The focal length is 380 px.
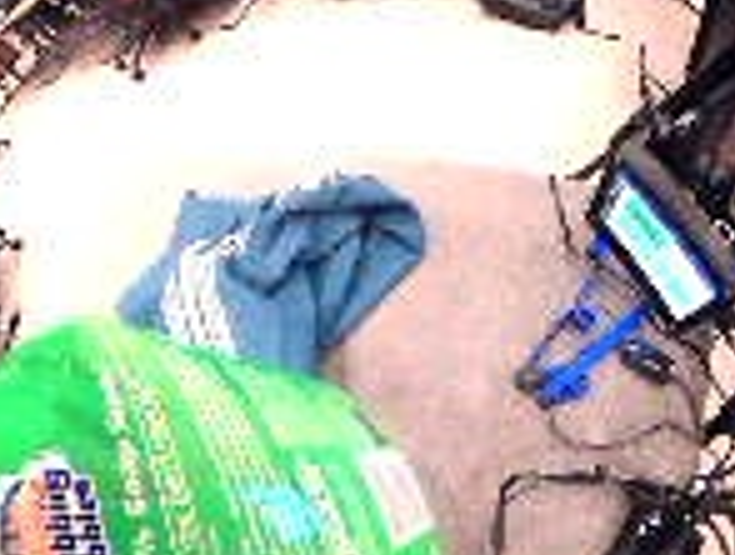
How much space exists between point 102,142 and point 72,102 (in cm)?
112.4

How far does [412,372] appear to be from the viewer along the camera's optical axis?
31.5 centimetres

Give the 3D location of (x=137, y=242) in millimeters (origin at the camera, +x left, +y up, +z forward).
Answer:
(907, 163, 1331)

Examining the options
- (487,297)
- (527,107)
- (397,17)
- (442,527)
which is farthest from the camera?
(397,17)

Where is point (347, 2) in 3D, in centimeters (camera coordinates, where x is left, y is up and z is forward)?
(2.6, 136.0, 165.8)

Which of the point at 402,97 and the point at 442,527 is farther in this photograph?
the point at 402,97

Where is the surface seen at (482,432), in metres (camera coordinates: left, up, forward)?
(-0.095, -0.118, 0.284)

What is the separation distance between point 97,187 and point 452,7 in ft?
6.165

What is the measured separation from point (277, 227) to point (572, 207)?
270 millimetres

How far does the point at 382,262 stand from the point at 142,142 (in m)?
1.845

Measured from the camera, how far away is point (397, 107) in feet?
4.147

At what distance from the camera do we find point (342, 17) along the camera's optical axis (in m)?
1.610

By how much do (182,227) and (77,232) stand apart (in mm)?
1633

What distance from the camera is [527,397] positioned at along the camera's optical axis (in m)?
0.288

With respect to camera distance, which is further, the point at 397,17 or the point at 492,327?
the point at 397,17

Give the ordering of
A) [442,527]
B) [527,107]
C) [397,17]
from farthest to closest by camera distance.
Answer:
[397,17], [527,107], [442,527]

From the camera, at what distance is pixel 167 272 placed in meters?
0.371

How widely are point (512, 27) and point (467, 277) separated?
1.463 m

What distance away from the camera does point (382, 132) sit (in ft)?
4.041

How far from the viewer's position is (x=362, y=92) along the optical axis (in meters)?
1.345

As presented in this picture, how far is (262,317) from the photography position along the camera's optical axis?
0.253m

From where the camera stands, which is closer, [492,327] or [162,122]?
[492,327]

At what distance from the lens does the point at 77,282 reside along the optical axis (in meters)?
1.349
